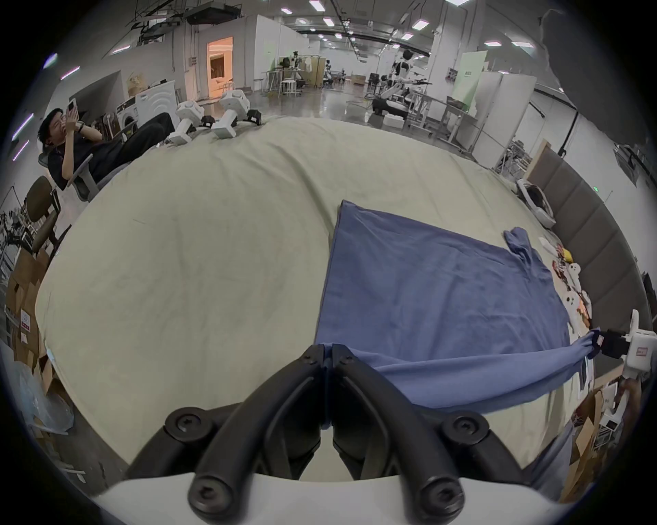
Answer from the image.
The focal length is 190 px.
<question>Quick one: the surface at (244,103) nearer the lens than the surface at (259,103)?</question>
<answer>yes</answer>
<question>Tell me which of the surface at (287,237) and the surface at (356,401) sits nearer to the lens.</question>
<answer>surface at (356,401)</answer>
<question>I need to know: is the surface at (347,375) nearer the camera than the surface at (411,225) is?</question>
<answer>yes</answer>
<question>20in: is the surface at (437,310) farther than that from the camera?</question>
<answer>no</answer>
<question>How much is the distance from the surface at (244,103) to the surface at (356,401)? I need it in inches. Number only.</question>
<answer>33.7</answer>
